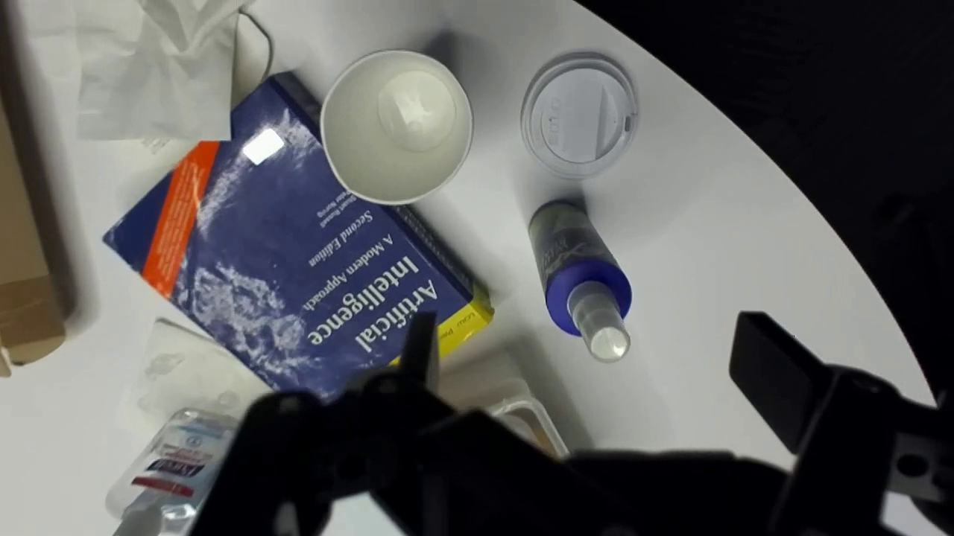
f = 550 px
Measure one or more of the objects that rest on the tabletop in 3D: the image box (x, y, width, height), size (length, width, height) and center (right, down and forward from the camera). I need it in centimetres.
1. blue spray bottle: [529, 201, 103, 161]; [4.4, 3.5, 19.5]; [6.1, -0.8, 35.0] cm
2. white plastic cup lid: [521, 53, 117, 126]; [8.2, 8.1, 2.3]; [7.4, -11.2, 39.9] cm

